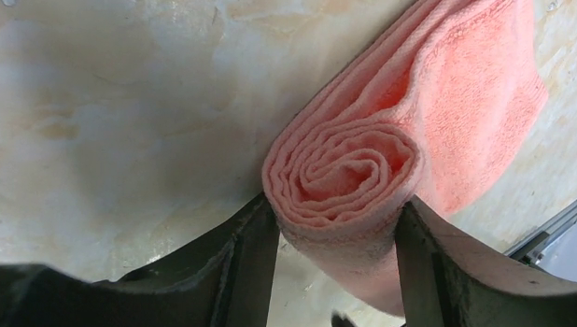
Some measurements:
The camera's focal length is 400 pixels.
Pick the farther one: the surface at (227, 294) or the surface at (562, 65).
surface at (562, 65)
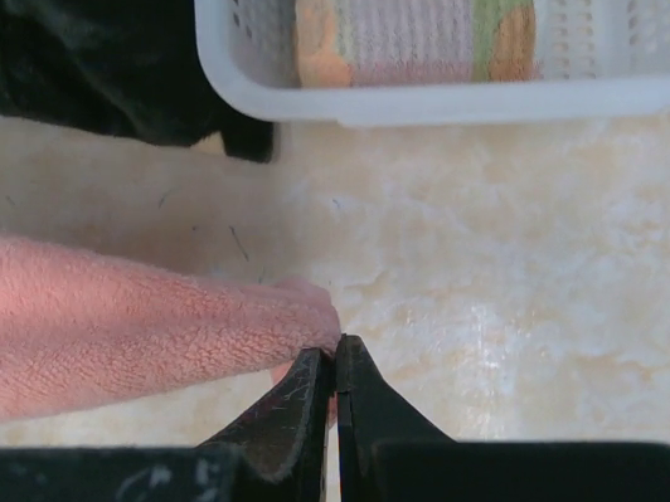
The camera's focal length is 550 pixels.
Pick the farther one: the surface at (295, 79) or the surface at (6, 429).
surface at (6, 429)
